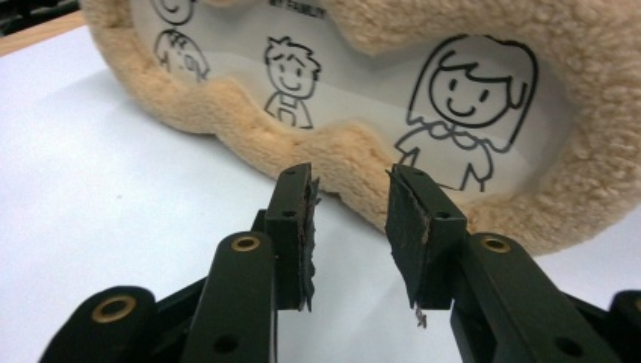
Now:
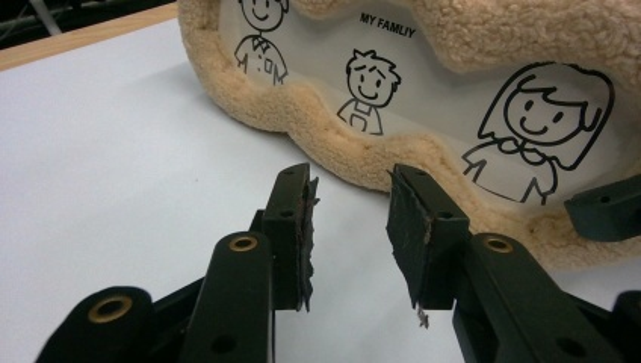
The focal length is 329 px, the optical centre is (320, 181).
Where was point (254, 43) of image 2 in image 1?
[171, 38]
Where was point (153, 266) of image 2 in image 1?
[65, 298]
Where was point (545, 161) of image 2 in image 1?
[477, 144]
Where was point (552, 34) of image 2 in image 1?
[455, 2]
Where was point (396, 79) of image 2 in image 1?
[316, 66]
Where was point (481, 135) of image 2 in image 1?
[410, 121]
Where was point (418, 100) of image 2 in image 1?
[341, 88]
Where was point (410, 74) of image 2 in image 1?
[328, 60]
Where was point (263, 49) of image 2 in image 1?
[181, 44]
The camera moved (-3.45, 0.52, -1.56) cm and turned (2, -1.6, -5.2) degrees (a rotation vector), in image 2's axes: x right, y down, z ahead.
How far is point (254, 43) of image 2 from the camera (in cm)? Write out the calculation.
Match in image 1: (171, 38)
Lens distortion: small
Without the rotation = (171, 38) rotated by (-2, 1.6, 5.2) degrees = (197, 41)
Parallax in x = 197 - 254 = -57 px
Pixels from centre = 197 - 320 = -123 px
Depth = (focal length * move right - pixels from centre * move ahead) / parallax = (329 * (-3.45) - (-123) * (-1.56)) / (-57) = (-1135.05 - 191.88) / (-57) = -1326.93 / (-57) = 23.3 cm
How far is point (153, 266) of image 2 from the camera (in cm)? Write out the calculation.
Match in image 1: (65, 298)
Lens distortion: small
Without the rotation = (65, 298) rotated by (-2, 1.6, 5.2) degrees = (67, 285)
Parallax in x = 67 - 153 = -86 px
Pixels from centre = 67 - 320 = -253 px
Depth = (focal length * move right - pixels from centre * move ahead) / parallax = (329 * (-3.45) - (-253) * (-1.56)) / (-86) = (-1135.05 - 394.68) / (-86) = -1529.73 / (-86) = 17.8 cm
